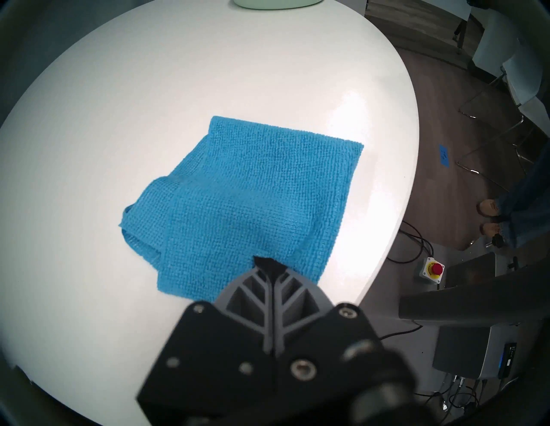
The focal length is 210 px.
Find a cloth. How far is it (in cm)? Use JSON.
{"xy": [258, 190], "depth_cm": 13.8}
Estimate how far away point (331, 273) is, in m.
0.124
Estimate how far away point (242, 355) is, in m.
0.056
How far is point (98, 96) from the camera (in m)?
0.228
